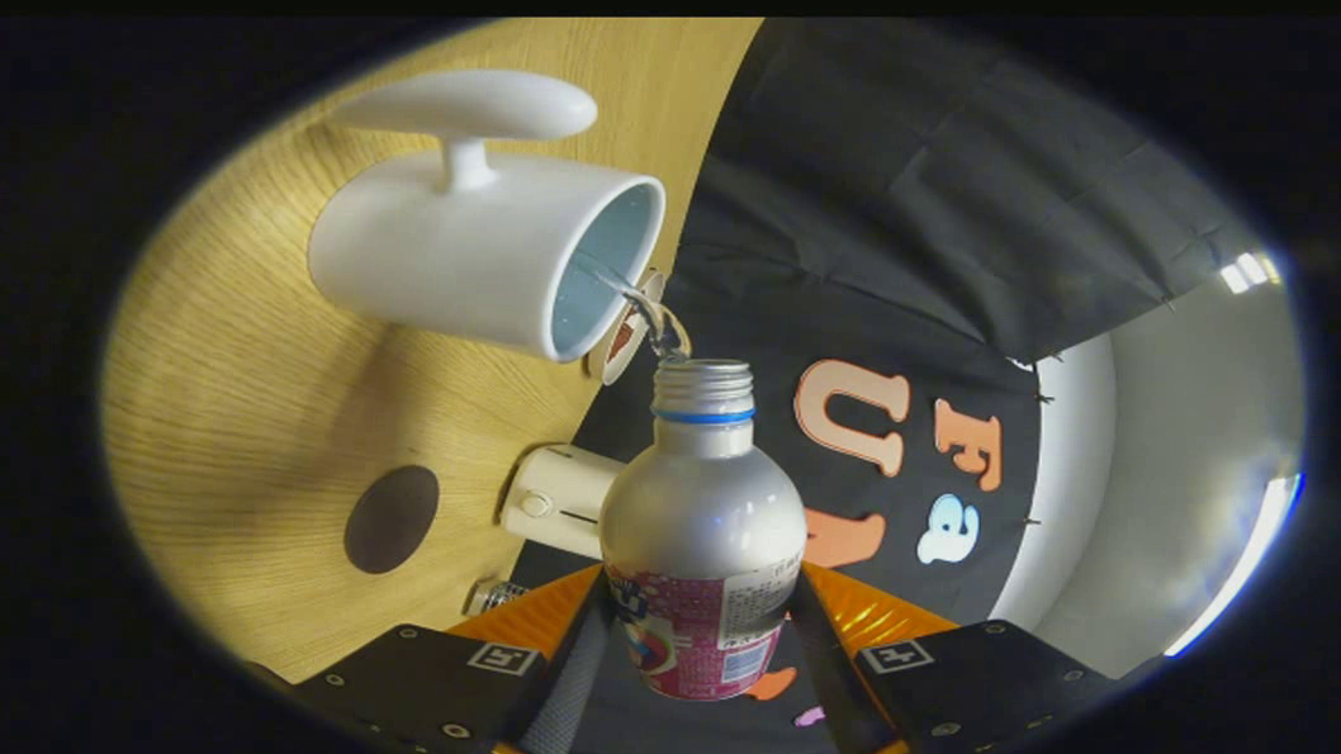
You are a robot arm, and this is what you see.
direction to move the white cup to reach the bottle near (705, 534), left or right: right
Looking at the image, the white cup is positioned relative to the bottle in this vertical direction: up.
